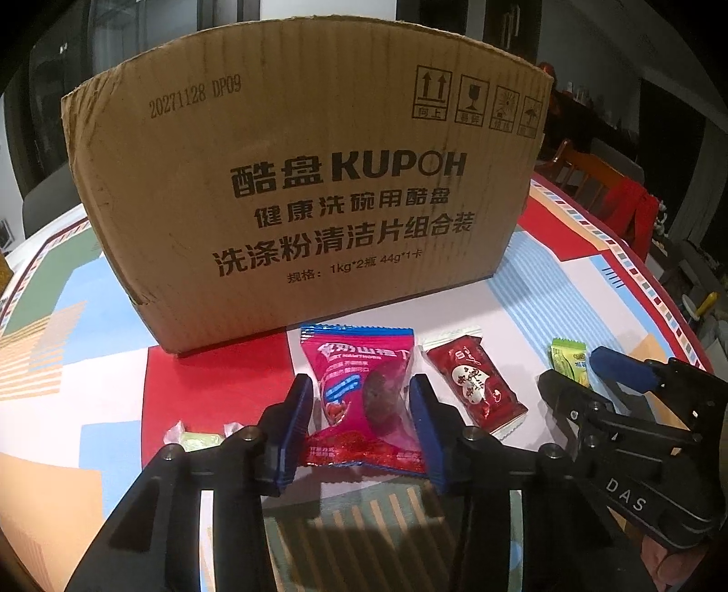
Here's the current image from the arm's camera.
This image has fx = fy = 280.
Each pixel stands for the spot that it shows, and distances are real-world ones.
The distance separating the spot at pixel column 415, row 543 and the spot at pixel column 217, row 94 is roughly 183 millimetres.
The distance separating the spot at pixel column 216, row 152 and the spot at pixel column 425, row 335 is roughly 140 millimetres.
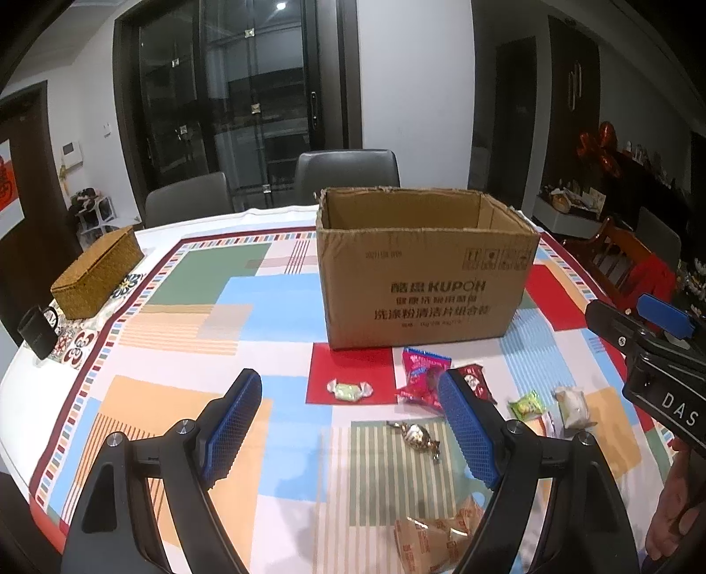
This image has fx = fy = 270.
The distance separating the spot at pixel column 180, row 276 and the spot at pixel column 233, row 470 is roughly 412 millimetres.
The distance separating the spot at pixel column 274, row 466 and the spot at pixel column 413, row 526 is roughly 136 millimetres.
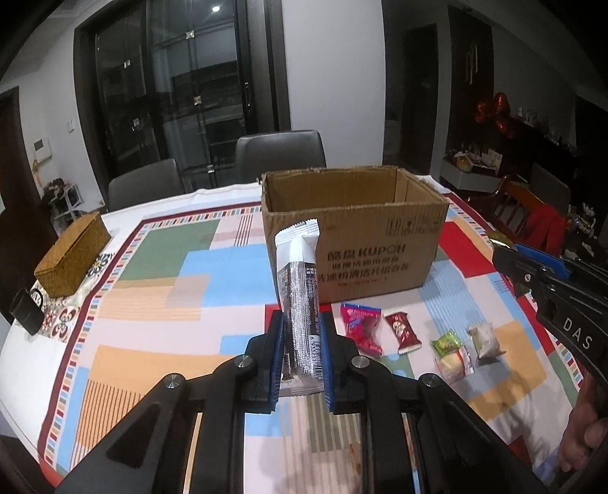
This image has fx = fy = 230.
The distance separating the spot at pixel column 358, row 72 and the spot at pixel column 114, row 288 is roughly 1491 millimetres.
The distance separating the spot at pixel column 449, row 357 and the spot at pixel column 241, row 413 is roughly 284 millimetres.
